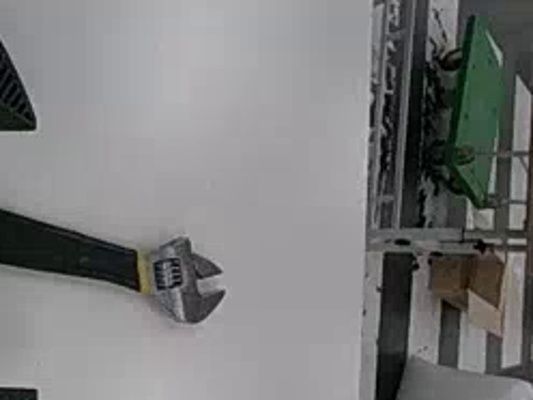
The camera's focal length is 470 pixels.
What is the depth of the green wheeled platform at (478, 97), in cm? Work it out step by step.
Actual size ≈ 90.6 cm
Edge pixels: (465, 197), (487, 31)
Apparent size = √((487 − 465)² + (197 − 31)²) = 167 px
Distance = focal length × actual size / apparent size = 470 × 90.6 / 167 = 255.0 cm
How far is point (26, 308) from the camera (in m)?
0.218
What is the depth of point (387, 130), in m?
2.127
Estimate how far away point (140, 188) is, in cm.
26.2
